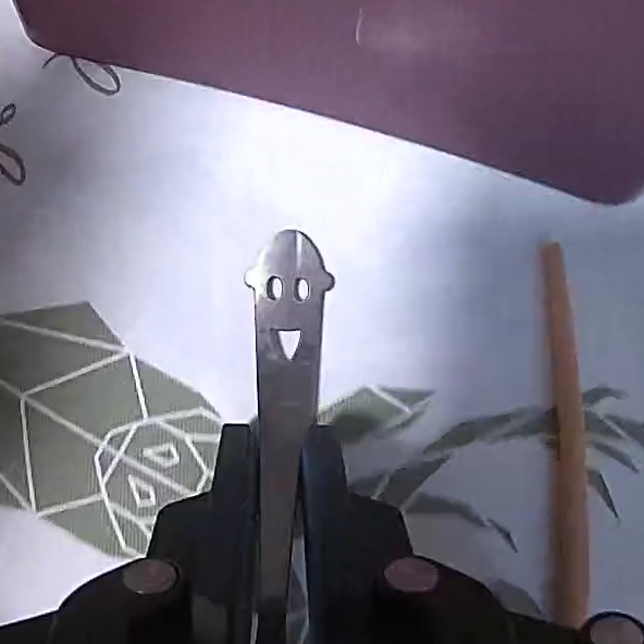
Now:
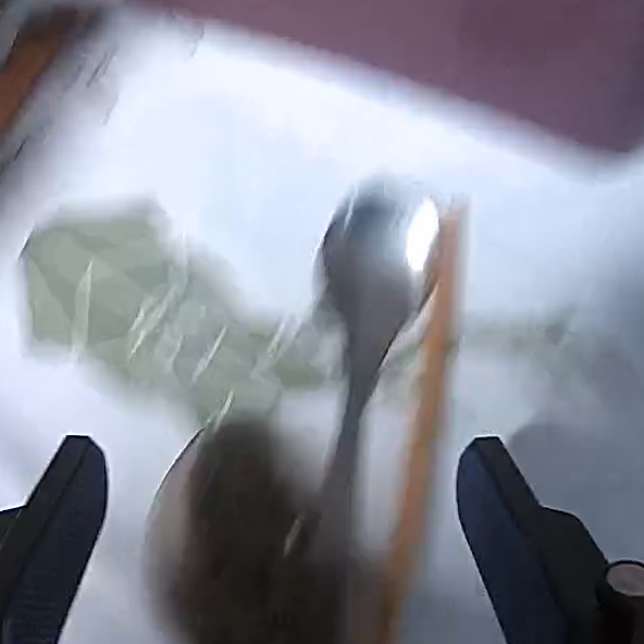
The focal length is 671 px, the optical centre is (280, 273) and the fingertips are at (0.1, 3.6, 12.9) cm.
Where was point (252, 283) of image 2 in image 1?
[218, 401]
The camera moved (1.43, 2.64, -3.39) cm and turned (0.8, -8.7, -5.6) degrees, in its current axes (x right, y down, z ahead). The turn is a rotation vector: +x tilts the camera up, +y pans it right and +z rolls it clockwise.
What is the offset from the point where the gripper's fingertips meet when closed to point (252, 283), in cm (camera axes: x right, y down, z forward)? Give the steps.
Same point in image 1: (218, 401)
Lens distortion: small
Corrected for the turn = (218, 401) rotated by (-0.8, 8.7, 5.6) degrees = (307, 409)
Shift in y = 409 - 283 = 126 px
Pixels from centre = 409 - 273 = 136 px
Depth = (focal length * move down - pixels from centre * move ahead) / shift = (671 * 2.64 - 136 * (-3.39)) / 126 = (1771.44 - (-461.04)) / 126 = 2232.48 / 126 = 17.7 cm
Right of the camera = (x - centre x) * depth / focal length = (252 - 280) * 17.7 / 671 = -0.7 cm
Down from the camera = (y - centre y) * depth / focal length = (283 - 273) * 17.7 / 671 = 0.3 cm
Offset = (right, down, depth) - fingertips = (-0.7, 0.3, 17.7) - (0.1, 3.6, 12.9) = (-0.8, -3.3, 4.8) cm
Between the fingers? no
